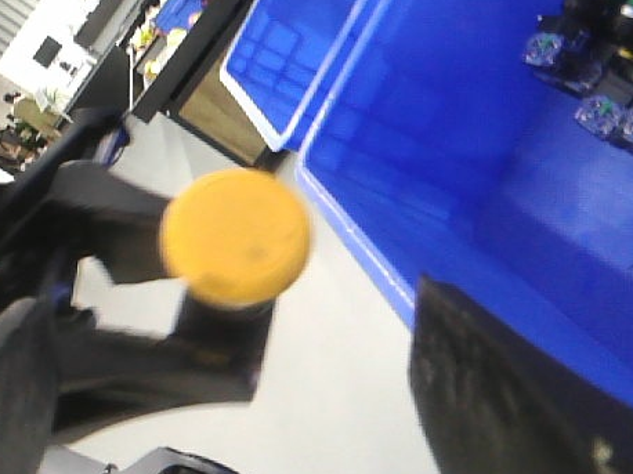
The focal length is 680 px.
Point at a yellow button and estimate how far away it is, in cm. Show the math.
Location: (234, 232)
Endpoints: (188, 189), (287, 288)
Size in the image = √((287 - 188)² + (288 - 189)²) = 140 px
Actual size ≈ 3.6 cm
Distance from the camera = focal length × actual size / size in the image = 680 × 3.6 / 140 = 17.5 cm
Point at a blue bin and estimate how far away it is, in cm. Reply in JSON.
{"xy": [452, 169], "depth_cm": 54.6}
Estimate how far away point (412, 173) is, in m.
0.542
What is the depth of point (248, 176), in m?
0.181
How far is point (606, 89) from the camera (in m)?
0.455
